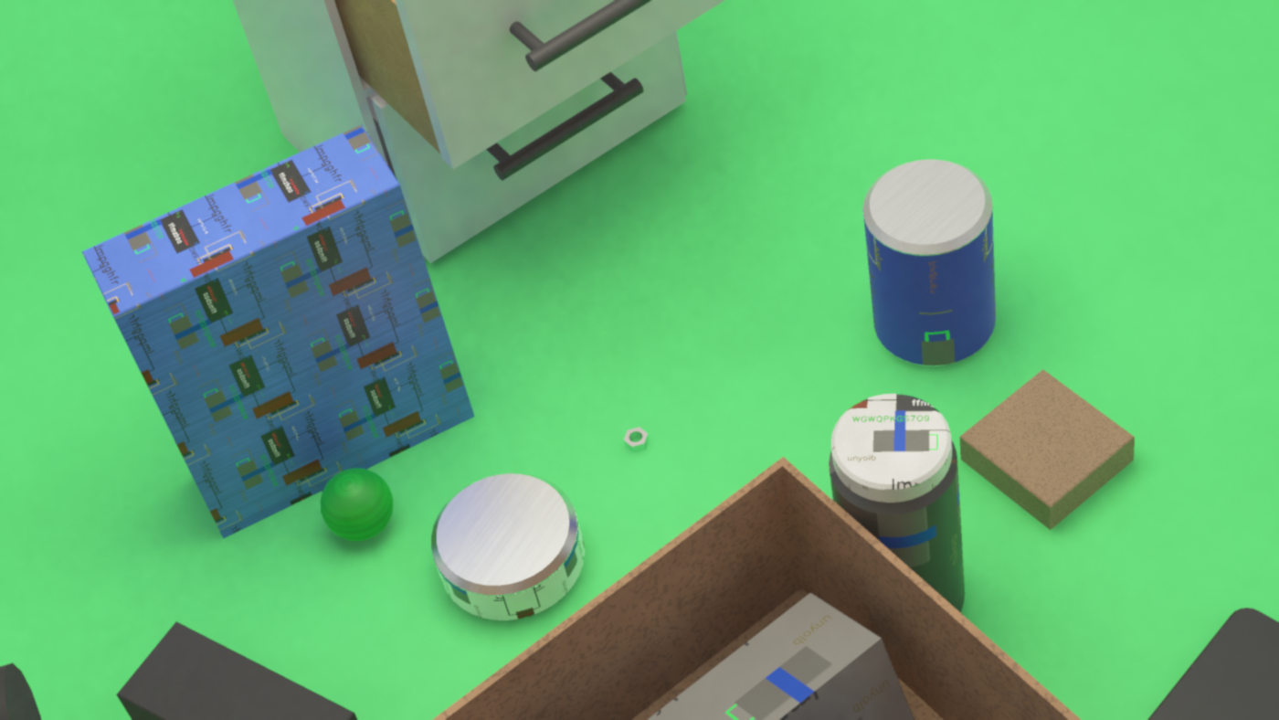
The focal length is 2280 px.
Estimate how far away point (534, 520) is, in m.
1.299
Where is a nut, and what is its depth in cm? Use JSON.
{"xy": [635, 435], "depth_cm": 136.8}
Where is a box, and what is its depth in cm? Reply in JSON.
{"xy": [1047, 449], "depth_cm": 129.4}
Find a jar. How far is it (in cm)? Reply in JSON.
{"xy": [903, 485], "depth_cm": 113.9}
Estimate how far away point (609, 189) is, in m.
1.502
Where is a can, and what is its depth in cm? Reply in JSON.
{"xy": [508, 546], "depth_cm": 129.0}
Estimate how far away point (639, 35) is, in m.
1.337
